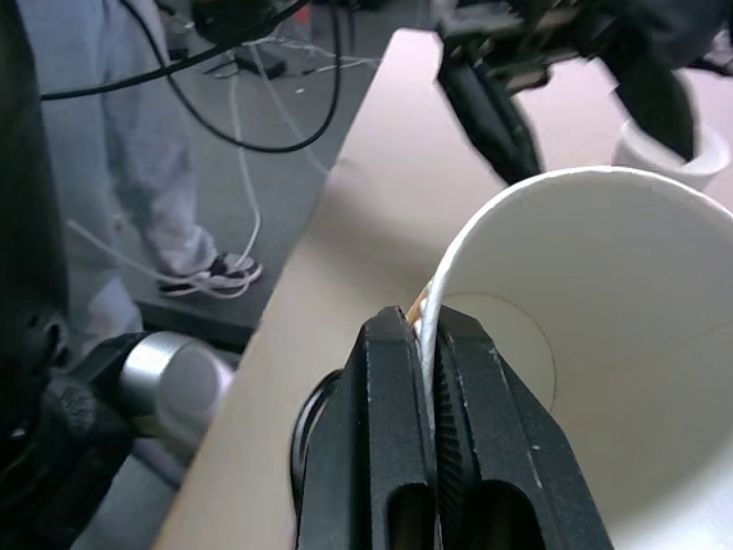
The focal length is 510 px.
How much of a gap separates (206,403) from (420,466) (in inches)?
16.01

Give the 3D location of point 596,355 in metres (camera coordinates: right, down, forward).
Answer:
(0.063, 0.022, 0.139)

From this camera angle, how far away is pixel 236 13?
0.30m

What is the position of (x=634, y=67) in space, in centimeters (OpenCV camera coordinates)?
(12.0, -9.3, 22.4)

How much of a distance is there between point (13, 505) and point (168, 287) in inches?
34.63

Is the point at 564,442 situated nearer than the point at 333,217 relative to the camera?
Yes

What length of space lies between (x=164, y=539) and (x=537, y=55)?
0.29 meters

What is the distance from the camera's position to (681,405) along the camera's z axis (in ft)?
0.38

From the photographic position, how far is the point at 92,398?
1.249 ft

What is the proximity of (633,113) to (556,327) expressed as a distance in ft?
0.47

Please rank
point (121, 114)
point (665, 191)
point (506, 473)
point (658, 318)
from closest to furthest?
point (506, 473) → point (665, 191) → point (658, 318) → point (121, 114)

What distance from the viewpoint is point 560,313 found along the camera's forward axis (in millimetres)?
140

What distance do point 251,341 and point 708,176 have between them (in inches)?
12.74

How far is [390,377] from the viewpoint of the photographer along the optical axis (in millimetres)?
68

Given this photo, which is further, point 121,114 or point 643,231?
point 121,114

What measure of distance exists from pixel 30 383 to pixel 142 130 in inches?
27.01

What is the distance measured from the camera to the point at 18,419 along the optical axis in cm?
29.0

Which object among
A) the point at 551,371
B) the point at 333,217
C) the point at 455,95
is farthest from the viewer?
the point at 333,217

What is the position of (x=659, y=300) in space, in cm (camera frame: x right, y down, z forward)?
(6.6, 0.6, 11.5)

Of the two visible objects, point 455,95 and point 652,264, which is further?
point 455,95

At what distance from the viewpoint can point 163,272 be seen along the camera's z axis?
1121 mm

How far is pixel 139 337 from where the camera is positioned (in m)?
0.44

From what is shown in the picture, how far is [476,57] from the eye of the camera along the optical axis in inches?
8.18
